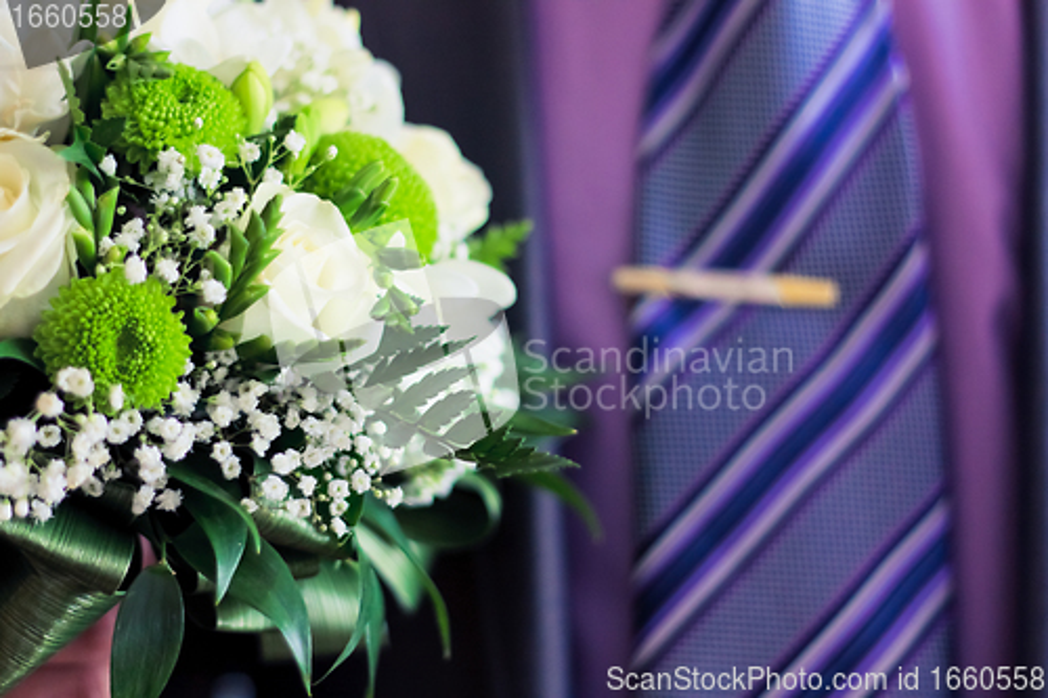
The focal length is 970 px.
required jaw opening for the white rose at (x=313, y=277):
0.038 metres
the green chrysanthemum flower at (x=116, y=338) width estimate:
0.036 metres
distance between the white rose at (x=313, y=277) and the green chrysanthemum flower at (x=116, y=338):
0.050 metres
